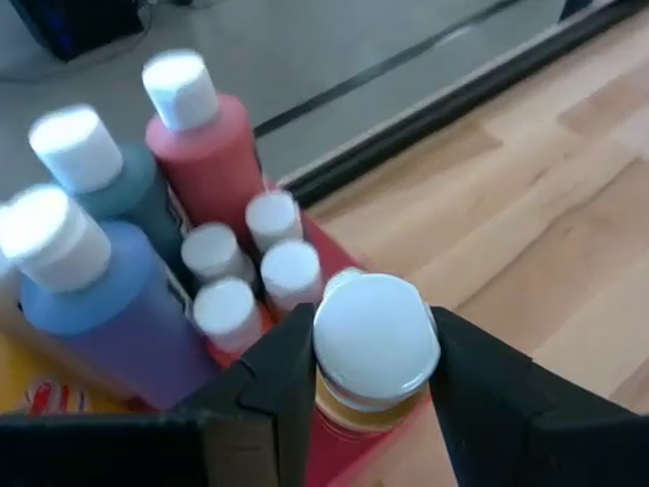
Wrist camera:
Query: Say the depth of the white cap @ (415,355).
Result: roughly 0.088 metres
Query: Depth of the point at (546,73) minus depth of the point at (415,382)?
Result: roughly 0.334 metres
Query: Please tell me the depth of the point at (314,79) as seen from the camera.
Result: roughly 1.909 metres
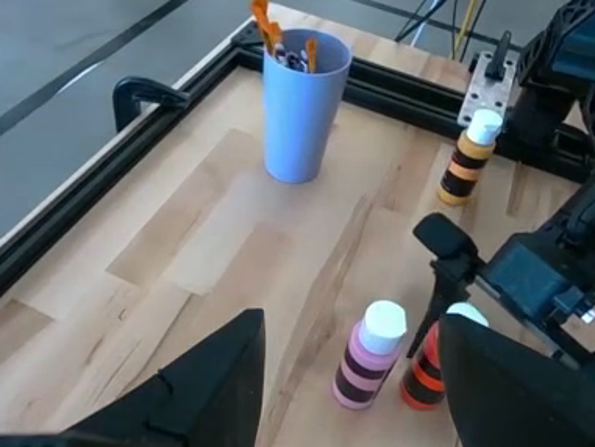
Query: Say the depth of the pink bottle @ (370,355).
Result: roughly 0.308 metres
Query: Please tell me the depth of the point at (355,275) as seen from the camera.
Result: roughly 0.445 metres
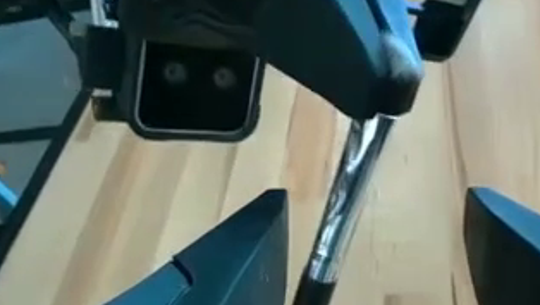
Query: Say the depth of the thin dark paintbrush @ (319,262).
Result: roughly 0.119 metres
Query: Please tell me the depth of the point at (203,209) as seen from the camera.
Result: roughly 0.462 metres
